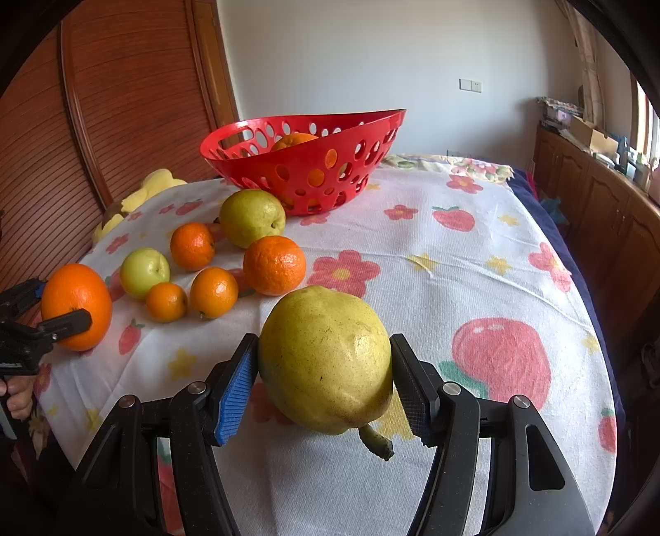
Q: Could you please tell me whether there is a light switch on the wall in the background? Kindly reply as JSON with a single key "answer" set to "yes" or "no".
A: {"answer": "yes"}
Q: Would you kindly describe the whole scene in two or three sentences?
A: In an indoor room, a table is covered with a white cloth printed with flowers and strawberries, and on it are several orange and green fruits and a red basket with holes. In the foreground, a black gripper holds a yellow-green pear, while part of another gripper at the left holds an orange fruit. Reddish-brown wooden panelling stands on the left, and a wooden cabinet with items on top is on the right.
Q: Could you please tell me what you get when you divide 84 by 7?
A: It is twelve.
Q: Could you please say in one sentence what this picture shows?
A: A black gripper holds a yellow-green pear above a table covered with a patterned cloth, with other fruit and a red basket beyond it.
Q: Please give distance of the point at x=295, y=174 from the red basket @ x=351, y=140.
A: ~5.4 centimeters.
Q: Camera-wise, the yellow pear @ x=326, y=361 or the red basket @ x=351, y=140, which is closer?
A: The yellow pear.
